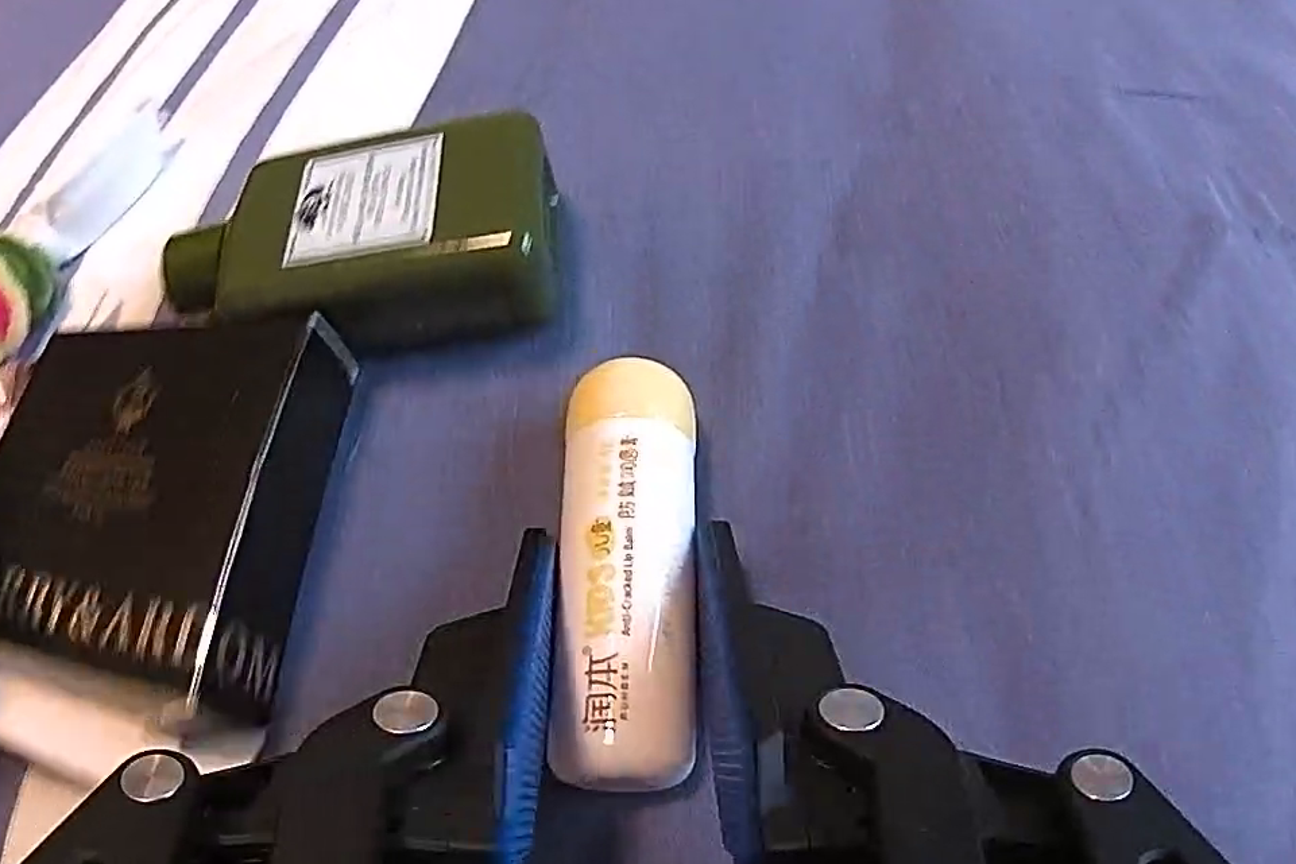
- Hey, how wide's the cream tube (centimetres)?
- I'd put it at 1.8 centimeters.
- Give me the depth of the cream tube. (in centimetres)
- It's roughly 9.9 centimeters from the lens.
